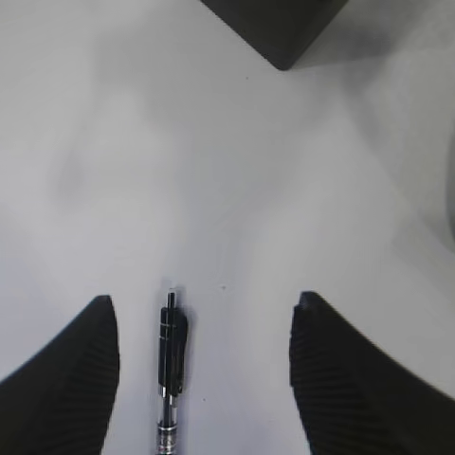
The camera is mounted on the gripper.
1. What planar nudge makes the fingers point straight at the pen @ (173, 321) (cm)?
1.4 centimeters left, 9.4 centimeters down
2. tcp to the pen along the approach axis, how far
Report lengths in cm.
11.5 centimeters
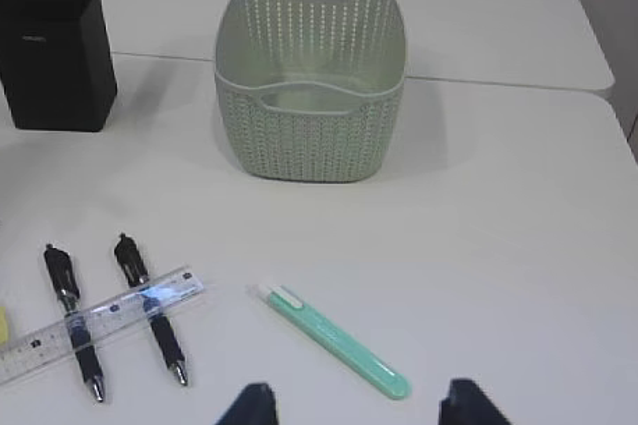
3. tcp to the mint-green pen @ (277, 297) along the approach axis, how far
Report lengths in cm.
31.4 centimeters
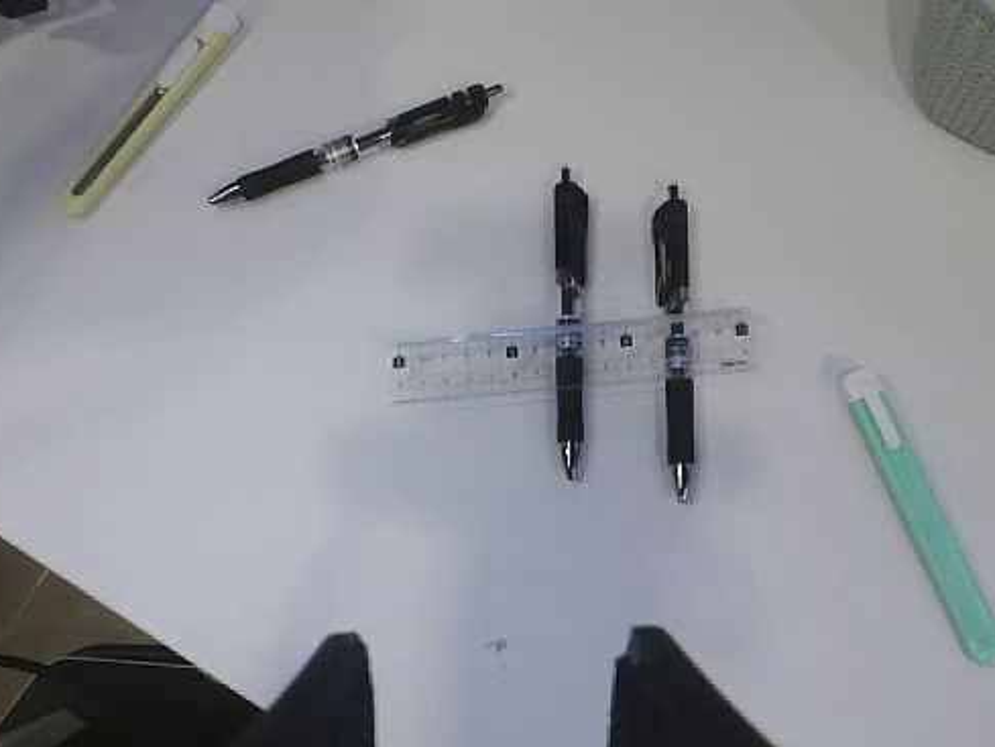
4. tcp to the ruler along the approach axis, how far
Report lengths in cm.
31.8 centimeters
